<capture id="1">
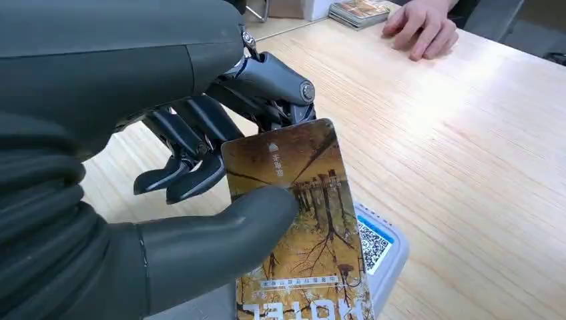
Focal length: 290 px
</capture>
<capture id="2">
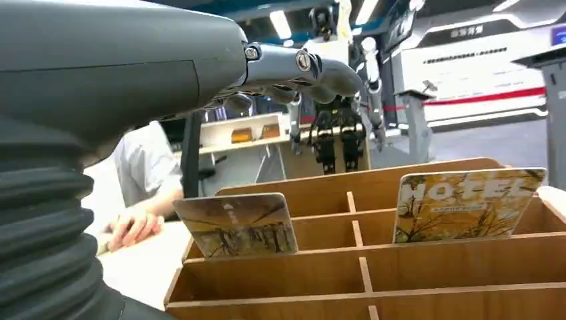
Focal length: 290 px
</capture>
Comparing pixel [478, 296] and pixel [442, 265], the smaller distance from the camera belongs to pixel [478, 296].
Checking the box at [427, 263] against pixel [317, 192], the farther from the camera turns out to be pixel [317, 192].
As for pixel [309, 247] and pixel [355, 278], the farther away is pixel [309, 247].
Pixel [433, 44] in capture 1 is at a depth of 39 centimeters.
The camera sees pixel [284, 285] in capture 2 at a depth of 13 centimeters.
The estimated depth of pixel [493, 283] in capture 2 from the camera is 12 centimeters.
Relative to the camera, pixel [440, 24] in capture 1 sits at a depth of 38 centimeters.
